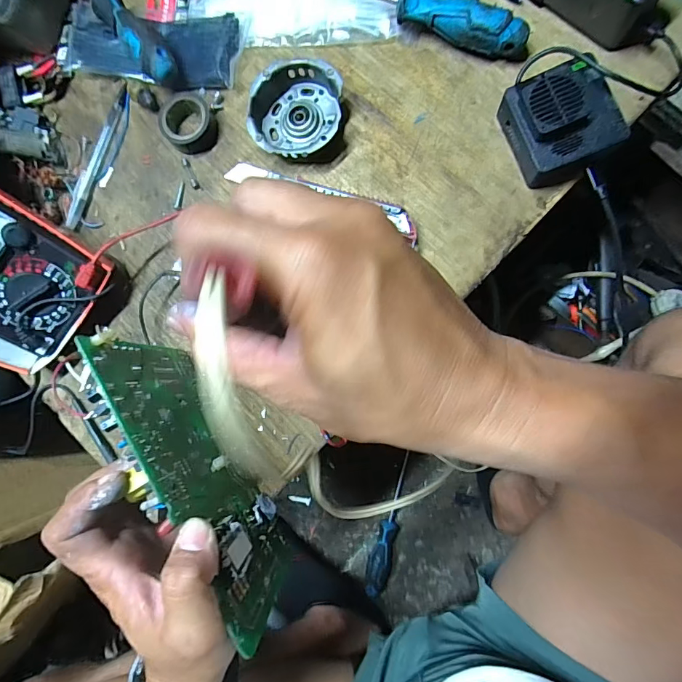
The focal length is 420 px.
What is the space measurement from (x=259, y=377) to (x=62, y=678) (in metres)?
0.40

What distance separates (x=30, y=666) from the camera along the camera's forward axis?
20.91 inches

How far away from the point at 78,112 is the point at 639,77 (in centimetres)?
51.7

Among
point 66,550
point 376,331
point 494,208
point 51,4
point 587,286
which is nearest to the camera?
point 376,331

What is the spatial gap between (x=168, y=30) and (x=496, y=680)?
2.035ft

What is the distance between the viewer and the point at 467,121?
368 millimetres

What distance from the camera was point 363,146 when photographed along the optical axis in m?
0.38

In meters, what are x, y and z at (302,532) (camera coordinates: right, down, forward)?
(-0.064, 0.320, 0.698)

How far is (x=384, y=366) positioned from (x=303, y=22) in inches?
15.69

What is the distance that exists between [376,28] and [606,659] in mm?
530

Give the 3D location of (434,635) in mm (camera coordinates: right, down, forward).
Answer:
(95, 301, 426)

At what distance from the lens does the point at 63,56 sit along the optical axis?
0.41 meters

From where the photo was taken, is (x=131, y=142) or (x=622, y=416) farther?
(x=131, y=142)

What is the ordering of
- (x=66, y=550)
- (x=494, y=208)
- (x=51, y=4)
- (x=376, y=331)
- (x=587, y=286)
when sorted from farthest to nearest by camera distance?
(x=587, y=286), (x=51, y=4), (x=494, y=208), (x=66, y=550), (x=376, y=331)

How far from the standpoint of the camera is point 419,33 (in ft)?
1.23

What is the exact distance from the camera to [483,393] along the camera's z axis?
0.462 feet

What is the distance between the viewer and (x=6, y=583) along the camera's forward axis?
36.1 cm

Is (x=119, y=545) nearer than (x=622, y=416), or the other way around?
(x=622, y=416)

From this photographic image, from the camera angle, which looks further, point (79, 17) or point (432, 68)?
point (79, 17)

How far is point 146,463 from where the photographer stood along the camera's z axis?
0.24 m

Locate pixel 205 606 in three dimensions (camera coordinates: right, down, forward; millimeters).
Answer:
(-69, 135, 214)

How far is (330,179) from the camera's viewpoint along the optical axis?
15.05 inches
